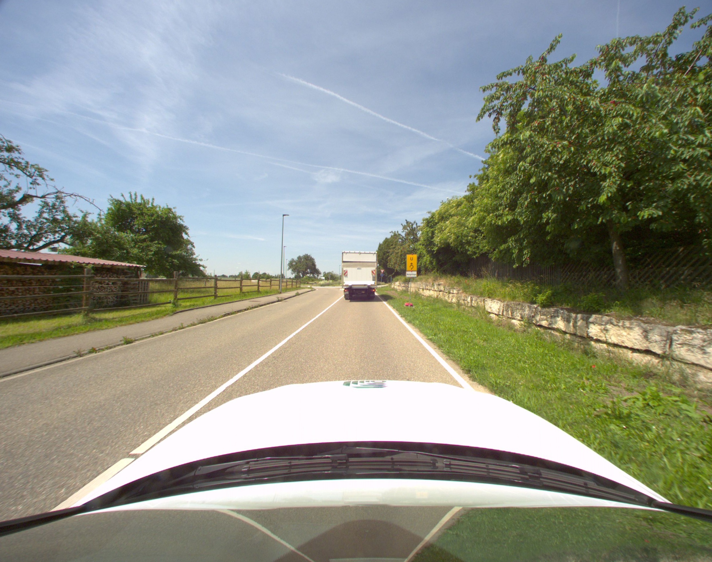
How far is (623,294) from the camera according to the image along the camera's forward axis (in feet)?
19.0

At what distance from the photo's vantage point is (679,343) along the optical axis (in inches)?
161

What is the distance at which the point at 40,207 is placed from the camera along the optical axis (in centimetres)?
1484

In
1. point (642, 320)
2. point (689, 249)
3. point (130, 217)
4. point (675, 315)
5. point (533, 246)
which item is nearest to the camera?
point (675, 315)

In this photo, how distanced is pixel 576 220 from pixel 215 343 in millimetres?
8890

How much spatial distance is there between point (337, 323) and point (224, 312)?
5.37 metres

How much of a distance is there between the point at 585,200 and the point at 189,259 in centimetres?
2780

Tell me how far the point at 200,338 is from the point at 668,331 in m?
9.74

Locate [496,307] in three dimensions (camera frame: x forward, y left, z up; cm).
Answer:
(986, -500, -102)

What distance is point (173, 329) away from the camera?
824cm

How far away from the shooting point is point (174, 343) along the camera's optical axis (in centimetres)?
661

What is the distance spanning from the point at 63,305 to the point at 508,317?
17.2 metres

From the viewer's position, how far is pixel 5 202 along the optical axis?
14.0 metres

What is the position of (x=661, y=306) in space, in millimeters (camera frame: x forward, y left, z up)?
(4946, -5588, -489)

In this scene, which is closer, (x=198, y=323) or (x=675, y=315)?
(x=675, y=315)

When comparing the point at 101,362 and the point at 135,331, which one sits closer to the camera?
the point at 101,362

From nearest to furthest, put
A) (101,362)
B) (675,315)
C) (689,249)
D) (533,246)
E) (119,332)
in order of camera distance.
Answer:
(675,315) → (101,362) → (689,249) → (119,332) → (533,246)

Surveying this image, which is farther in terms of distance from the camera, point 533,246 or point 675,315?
point 533,246

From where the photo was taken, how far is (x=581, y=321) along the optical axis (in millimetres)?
5955

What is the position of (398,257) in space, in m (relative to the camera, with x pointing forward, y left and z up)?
(27.65, -3.87, 2.27)

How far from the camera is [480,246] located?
14.4 m

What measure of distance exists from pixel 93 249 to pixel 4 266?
11503 mm

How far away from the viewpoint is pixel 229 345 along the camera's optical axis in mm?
6522
